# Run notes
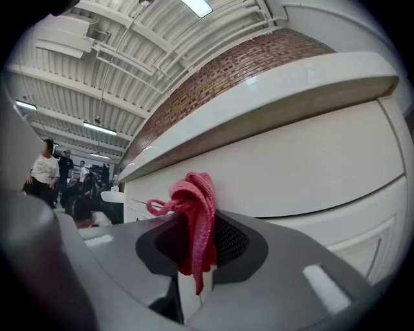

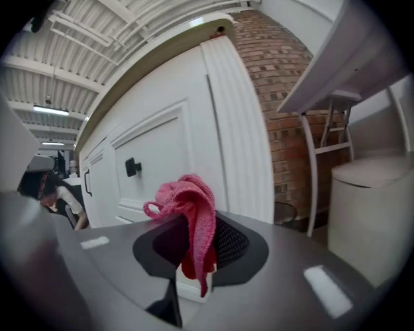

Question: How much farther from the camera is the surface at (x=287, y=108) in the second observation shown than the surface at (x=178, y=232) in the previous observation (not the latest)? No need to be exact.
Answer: 27 cm

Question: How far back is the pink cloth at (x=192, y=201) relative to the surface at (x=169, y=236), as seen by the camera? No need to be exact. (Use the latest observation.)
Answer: 3 cm

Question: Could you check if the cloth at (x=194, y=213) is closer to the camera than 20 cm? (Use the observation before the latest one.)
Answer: yes

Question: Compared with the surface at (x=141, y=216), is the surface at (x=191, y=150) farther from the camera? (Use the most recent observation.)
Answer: no

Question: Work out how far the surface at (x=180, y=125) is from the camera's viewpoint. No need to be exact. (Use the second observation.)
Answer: 13 cm

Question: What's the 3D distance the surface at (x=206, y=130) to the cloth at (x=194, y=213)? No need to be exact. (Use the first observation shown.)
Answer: 9 cm

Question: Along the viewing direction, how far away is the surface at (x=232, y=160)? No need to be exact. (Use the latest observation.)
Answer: 11 cm

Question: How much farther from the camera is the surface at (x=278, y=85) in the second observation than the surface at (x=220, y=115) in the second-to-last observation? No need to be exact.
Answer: 35 cm

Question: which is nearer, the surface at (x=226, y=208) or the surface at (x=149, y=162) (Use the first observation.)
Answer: the surface at (x=226, y=208)

